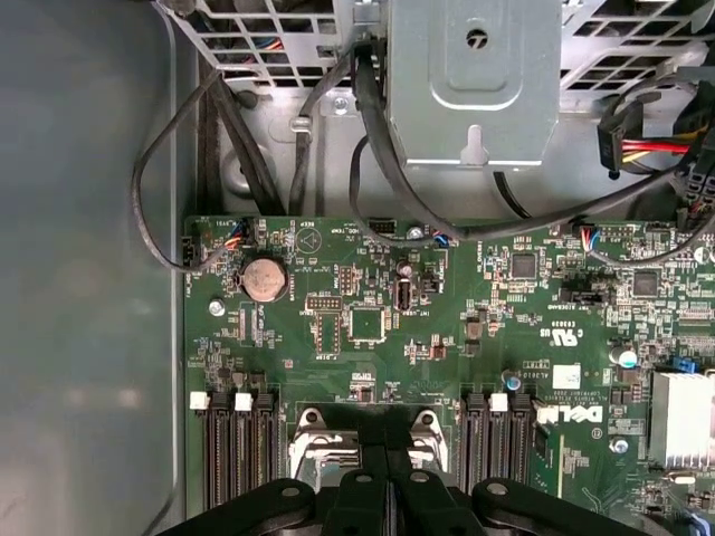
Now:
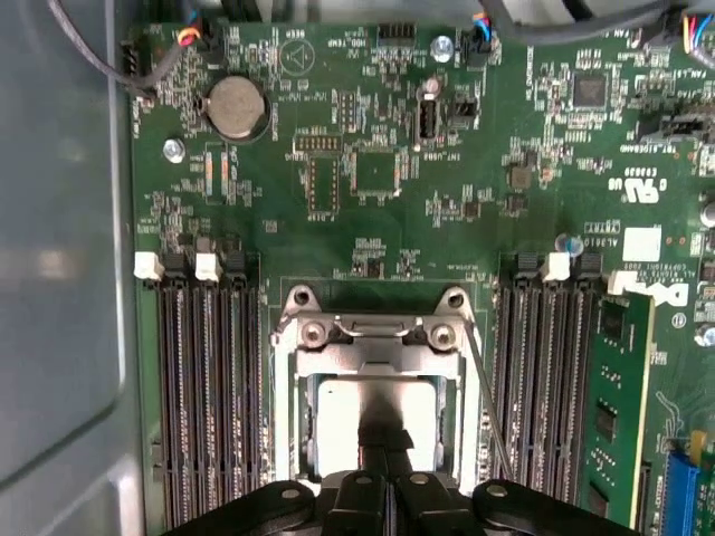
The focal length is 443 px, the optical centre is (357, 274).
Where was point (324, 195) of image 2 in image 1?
[328, 341]
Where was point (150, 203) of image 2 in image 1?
[197, 346]
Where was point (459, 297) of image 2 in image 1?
[430, 416]
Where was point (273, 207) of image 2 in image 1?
[290, 349]
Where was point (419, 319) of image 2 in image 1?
hidden
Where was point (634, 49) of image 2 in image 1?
[554, 236]
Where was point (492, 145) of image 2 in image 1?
[453, 305]
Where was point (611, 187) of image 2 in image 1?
[542, 334]
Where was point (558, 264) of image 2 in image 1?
[498, 401]
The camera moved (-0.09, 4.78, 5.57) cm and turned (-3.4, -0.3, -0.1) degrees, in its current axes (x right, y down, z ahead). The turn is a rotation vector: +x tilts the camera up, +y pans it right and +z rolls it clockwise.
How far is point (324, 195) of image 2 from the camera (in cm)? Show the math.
Same point in image 1: (328, 341)
Lens distortion: small
Without the rotation = (328, 341) rotated by (3.4, 0.3, 0.1) degrees = (330, 314)
Shift in y = 314 − 195 = 119 px
Pixels from centre = 314 − 274 = 40 px
Depth = (focal length × move down − pixels from centre × move ahead) / shift = (443 × 4.78 − 40 × 5.57) / 119 = (2117.54 − 222.8) / 119 = 1894.74 / 119 = 15.9 cm
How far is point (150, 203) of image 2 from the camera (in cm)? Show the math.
Same point in image 1: (197, 346)
Lens distortion: small
Without the rotation = (197, 346) rotated by (3.4, 0.3, 0.1) degrees = (201, 319)
Shift in y = 319 − 203 = 116 px
Pixels from centre = 319 − 274 = 45 px
Depth = (focal length × move down − pixels from centre × move ahead) / shift = (443 × 4.78 − 45 × 5.57) / 116 = (2117.54 − 250.65) / 116 = 1866.89 / 116 = 16.1 cm
